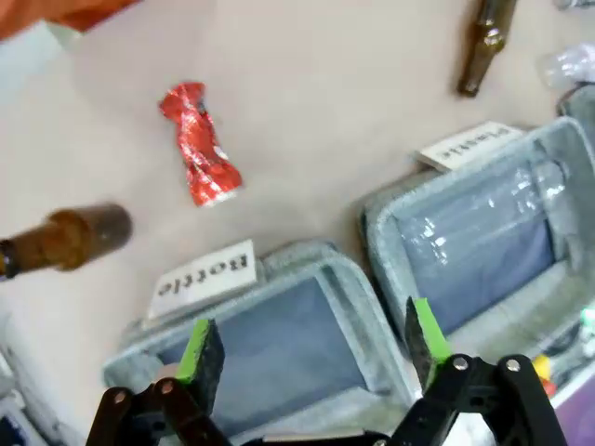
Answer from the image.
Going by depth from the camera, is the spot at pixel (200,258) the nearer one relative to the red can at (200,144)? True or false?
false
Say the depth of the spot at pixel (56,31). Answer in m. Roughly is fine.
0.30 m, roughly.
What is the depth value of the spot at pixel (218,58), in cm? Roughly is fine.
It's roughly 32 cm from the lens.
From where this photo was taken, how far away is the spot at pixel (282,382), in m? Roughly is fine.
It's roughly 0.37 m from the lens.
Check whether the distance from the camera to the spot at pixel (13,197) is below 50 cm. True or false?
true
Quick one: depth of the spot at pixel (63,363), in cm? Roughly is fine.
The spot at pixel (63,363) sits about 35 cm away.
